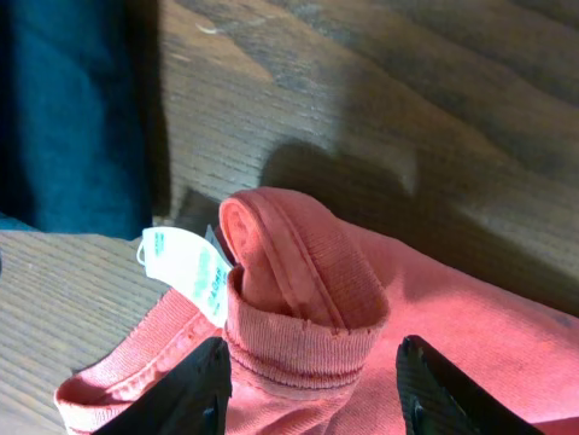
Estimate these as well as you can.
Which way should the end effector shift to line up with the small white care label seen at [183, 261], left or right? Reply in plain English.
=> Relative to my fingers, the small white care label seen at [183, 261] is on my left.
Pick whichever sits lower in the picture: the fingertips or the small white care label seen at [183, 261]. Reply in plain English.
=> In the picture, the fingertips appear lower than the small white care label seen at [183, 261].
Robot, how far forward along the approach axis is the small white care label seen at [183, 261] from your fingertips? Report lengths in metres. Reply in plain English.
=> The approach depth from the fingertips to the small white care label seen at [183, 261] is about 0.044 metres.
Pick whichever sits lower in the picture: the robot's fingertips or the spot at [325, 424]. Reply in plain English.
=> In the picture, the spot at [325, 424] appears lower than the robot's fingertips.
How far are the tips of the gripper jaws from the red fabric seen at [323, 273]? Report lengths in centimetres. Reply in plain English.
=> The separation between the fingertips and the red fabric seen at [323, 273] measures 2.1 centimetres.
